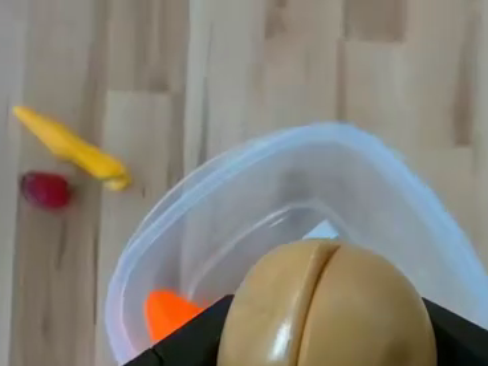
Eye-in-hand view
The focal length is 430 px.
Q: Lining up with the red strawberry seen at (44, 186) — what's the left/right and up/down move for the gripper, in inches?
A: left 5.5, up 0.3
